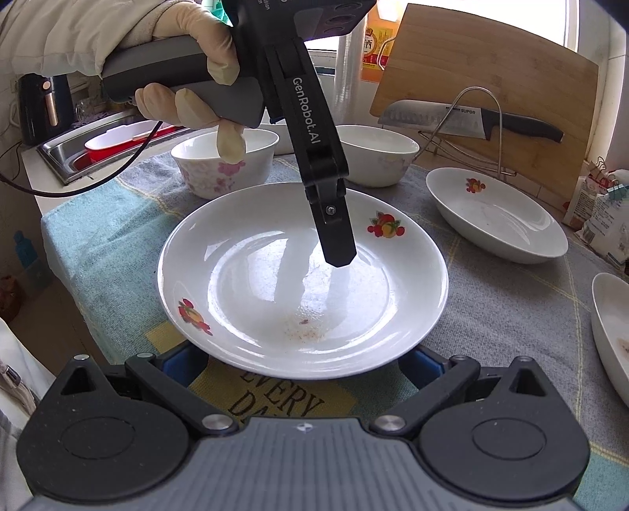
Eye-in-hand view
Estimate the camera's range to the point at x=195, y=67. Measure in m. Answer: 0.14 m
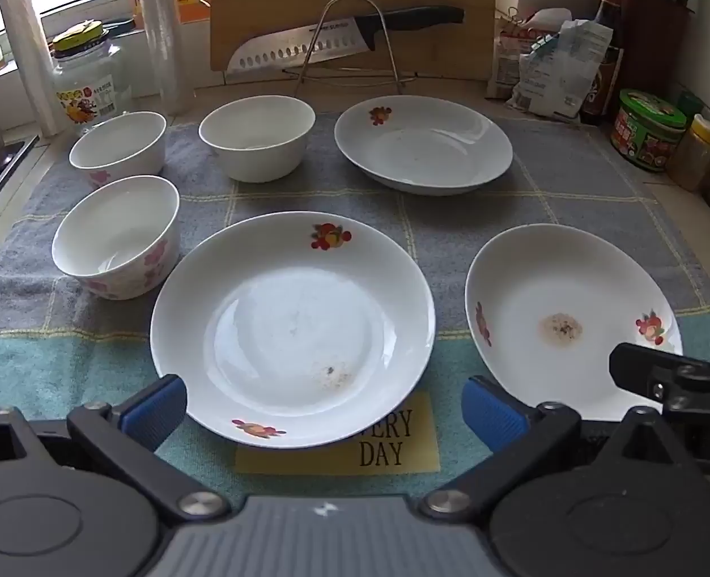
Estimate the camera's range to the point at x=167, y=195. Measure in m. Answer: 0.30 m
